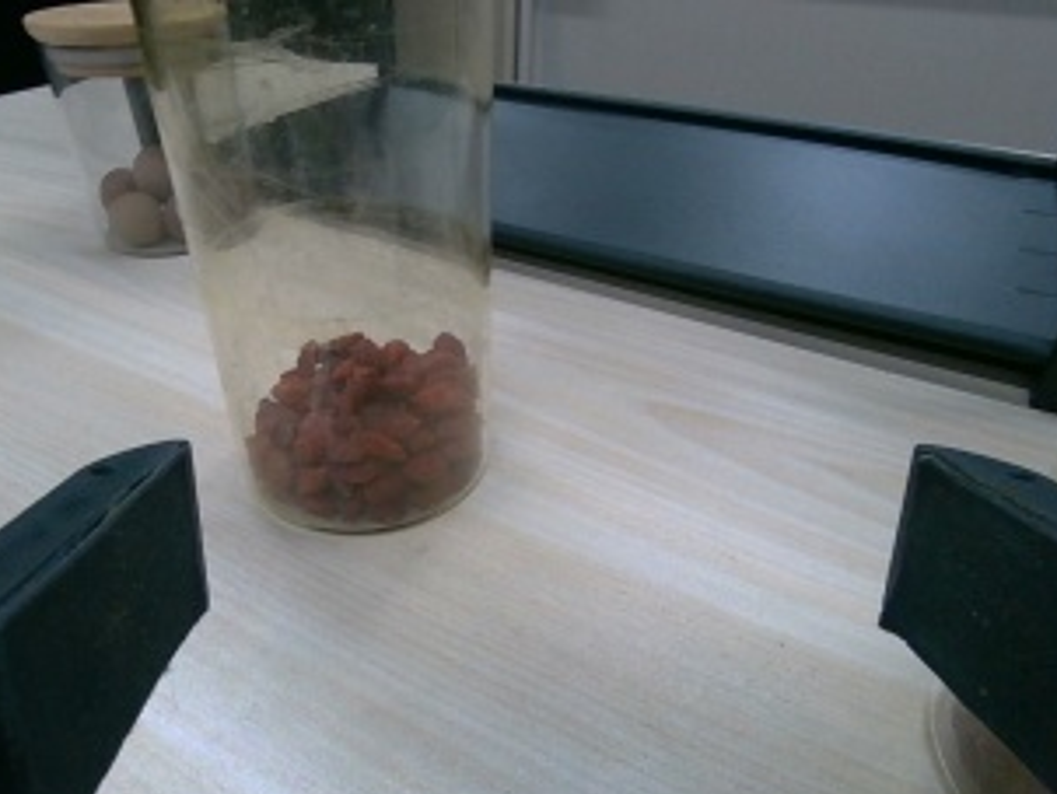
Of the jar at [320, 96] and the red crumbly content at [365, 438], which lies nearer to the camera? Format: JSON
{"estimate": "jar"}

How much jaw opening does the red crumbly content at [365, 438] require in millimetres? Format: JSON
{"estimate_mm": 53}

